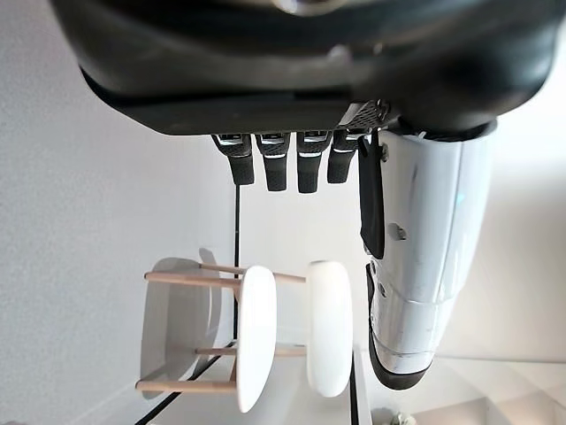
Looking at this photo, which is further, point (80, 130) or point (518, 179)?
point (518, 179)

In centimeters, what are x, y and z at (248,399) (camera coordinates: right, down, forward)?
(-10.8, 47.9, 71.5)

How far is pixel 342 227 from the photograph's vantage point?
136.7 cm

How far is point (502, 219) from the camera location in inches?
47.68

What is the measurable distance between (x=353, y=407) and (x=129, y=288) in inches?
28.48

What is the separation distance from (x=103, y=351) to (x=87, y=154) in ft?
1.560

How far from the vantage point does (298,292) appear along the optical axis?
4.464 feet

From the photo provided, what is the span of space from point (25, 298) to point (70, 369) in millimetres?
198

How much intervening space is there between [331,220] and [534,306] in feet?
2.971

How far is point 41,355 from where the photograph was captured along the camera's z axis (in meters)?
0.548

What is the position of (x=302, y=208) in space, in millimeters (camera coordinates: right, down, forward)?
(54, -2, 1420)

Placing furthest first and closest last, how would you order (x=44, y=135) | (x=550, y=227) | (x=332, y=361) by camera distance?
(x=550, y=227), (x=332, y=361), (x=44, y=135)

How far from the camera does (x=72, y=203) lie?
61.4 cm

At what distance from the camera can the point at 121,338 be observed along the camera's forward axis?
0.750m

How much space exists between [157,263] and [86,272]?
0.843 feet

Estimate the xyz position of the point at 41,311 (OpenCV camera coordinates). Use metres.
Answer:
(-0.484, 0.198, 0.549)

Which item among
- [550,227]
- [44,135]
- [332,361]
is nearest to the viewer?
[44,135]

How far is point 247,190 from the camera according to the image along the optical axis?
1498 mm

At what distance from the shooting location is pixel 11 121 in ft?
1.642

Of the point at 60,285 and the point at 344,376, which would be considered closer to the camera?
the point at 60,285

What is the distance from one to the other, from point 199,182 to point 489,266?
127.1cm

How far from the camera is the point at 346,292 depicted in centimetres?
91.7

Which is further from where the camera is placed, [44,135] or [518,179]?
[518,179]
